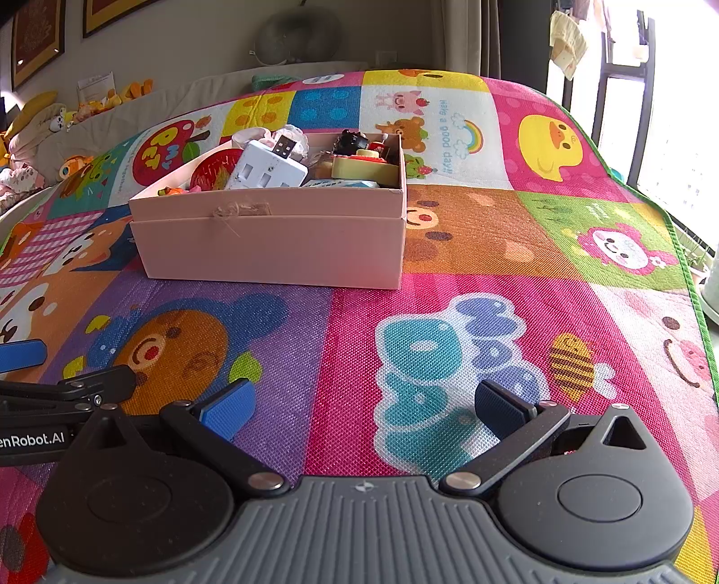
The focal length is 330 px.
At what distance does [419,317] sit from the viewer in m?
0.20

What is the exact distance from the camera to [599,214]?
1.101 feet

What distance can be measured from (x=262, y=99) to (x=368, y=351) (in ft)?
1.49

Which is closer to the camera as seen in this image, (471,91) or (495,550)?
(495,550)

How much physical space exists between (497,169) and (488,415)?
1.251ft

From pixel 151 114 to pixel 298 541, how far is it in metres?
1.47

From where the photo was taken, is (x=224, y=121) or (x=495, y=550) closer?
(x=495, y=550)

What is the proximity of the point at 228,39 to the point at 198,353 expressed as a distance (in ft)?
4.65

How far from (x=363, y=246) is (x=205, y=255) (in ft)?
0.36

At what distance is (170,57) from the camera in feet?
3.21

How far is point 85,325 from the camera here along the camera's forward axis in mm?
187

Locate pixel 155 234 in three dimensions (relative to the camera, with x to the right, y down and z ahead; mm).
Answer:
(-150, -50, 203)

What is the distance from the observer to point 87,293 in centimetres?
21.7

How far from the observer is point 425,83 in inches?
16.92

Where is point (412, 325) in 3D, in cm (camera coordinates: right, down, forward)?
(2.8, 1.3, 19.4)

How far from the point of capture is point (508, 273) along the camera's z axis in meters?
0.24

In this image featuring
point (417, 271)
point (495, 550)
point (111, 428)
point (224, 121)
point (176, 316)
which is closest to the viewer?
point (495, 550)

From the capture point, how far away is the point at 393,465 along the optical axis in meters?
0.13

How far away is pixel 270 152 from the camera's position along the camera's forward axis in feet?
0.68

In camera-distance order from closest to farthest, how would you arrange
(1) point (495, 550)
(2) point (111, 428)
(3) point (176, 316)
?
1. (1) point (495, 550)
2. (2) point (111, 428)
3. (3) point (176, 316)

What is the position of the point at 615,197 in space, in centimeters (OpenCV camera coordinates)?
(36.4, -15.4, 36.9)

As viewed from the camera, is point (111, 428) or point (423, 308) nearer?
point (111, 428)

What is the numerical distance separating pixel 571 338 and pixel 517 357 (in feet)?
0.15
